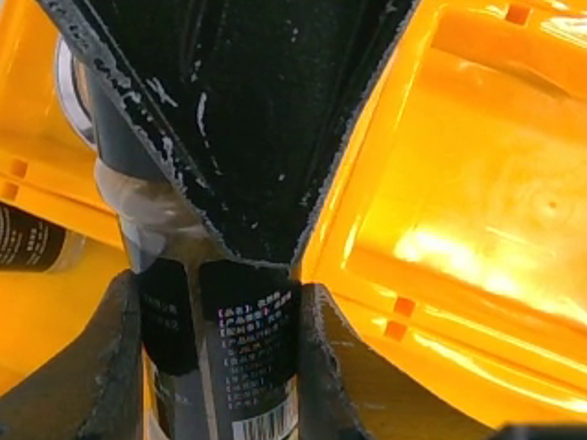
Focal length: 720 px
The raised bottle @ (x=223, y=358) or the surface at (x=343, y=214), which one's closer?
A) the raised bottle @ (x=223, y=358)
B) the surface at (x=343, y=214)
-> A) the raised bottle @ (x=223, y=358)
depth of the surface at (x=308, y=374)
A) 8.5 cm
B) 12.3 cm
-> B) 12.3 cm
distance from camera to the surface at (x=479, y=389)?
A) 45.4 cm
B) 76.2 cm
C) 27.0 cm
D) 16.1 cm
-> C) 27.0 cm
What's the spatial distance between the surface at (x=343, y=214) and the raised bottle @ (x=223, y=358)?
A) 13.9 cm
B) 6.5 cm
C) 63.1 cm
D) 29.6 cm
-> A) 13.9 cm
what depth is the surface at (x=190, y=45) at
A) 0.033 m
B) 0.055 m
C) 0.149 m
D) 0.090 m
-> D) 0.090 m
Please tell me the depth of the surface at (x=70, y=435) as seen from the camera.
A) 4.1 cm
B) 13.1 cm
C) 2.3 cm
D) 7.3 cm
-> D) 7.3 cm
